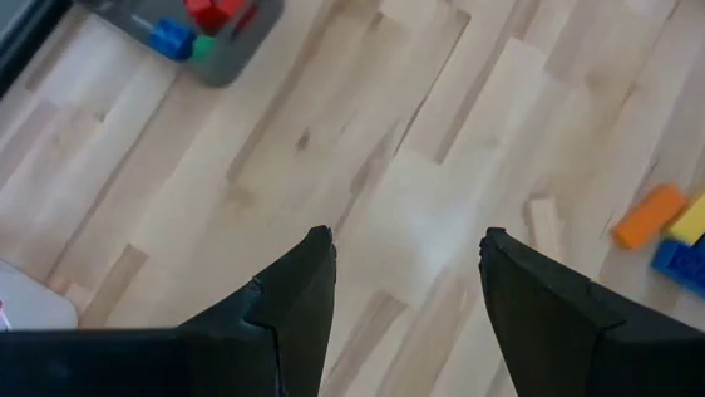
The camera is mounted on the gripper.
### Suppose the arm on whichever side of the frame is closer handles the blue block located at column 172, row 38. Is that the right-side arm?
No.

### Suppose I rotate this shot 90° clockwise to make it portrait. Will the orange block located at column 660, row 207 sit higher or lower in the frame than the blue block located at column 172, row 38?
Lower.

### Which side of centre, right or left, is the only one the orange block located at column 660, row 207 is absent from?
Left.

